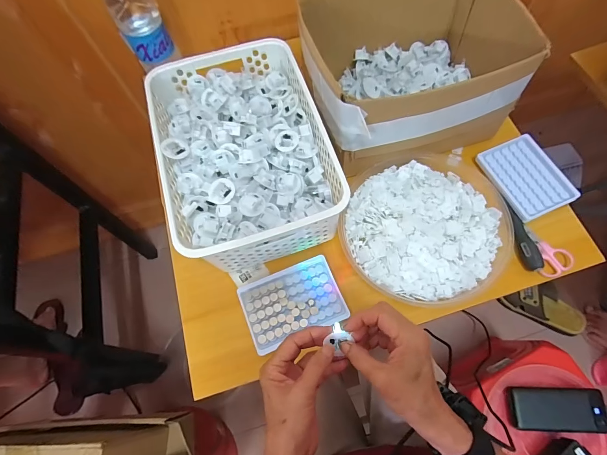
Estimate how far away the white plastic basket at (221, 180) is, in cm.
44.4
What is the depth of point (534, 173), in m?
0.485
